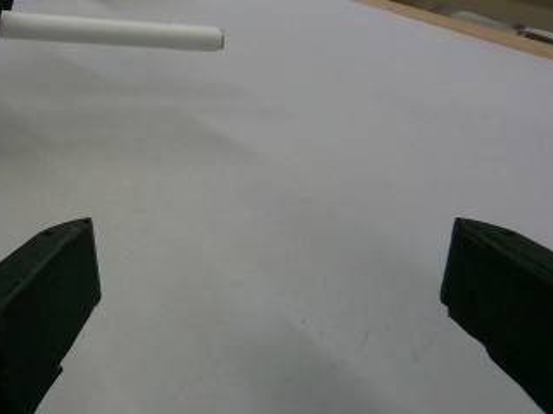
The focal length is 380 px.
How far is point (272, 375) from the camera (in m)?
0.132
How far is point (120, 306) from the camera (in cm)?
14.9
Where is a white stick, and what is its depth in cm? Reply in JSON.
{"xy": [21, 25], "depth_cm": 18.8}
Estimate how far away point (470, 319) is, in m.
0.082
